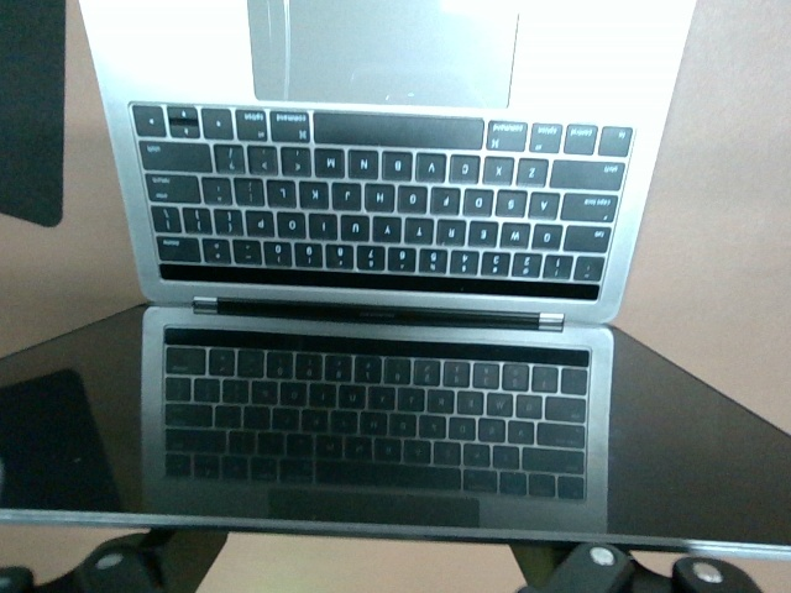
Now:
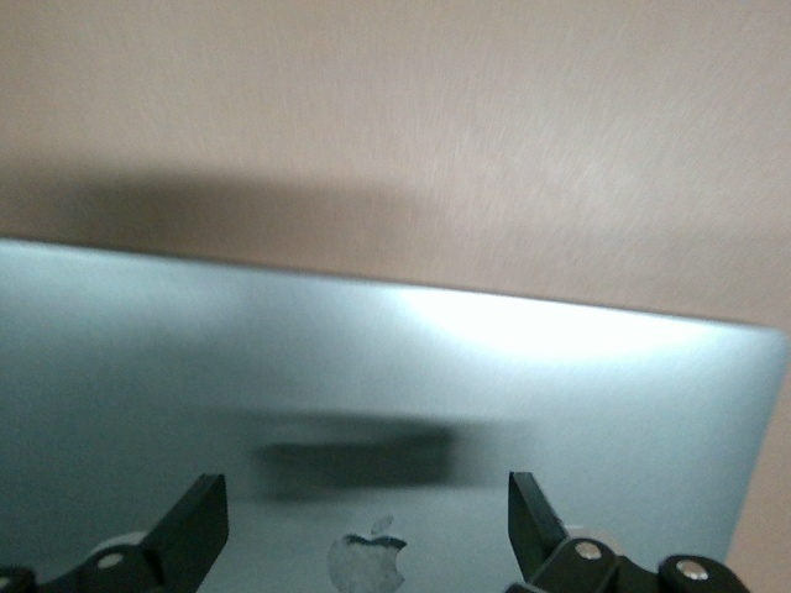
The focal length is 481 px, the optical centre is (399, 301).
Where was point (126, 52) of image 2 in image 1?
out of view
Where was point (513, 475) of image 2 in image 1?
on the gripper
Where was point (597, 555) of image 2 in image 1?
on the gripper
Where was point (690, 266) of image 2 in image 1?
out of view
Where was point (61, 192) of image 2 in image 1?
out of view
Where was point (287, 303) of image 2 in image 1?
out of view
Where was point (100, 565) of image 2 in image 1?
on the gripper
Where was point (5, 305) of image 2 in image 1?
out of view
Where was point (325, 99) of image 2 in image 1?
out of view
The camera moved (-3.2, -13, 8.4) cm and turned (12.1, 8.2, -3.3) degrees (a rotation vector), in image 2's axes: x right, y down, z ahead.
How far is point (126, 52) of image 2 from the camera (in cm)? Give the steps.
Match in image 1: out of view, so can't triangulate
Depth by eye ≈ 14.7 cm
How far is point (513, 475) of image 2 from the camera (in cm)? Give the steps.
Match in image 1: it moves with the camera, so can't triangulate
Depth by eye ≈ 14.3 cm
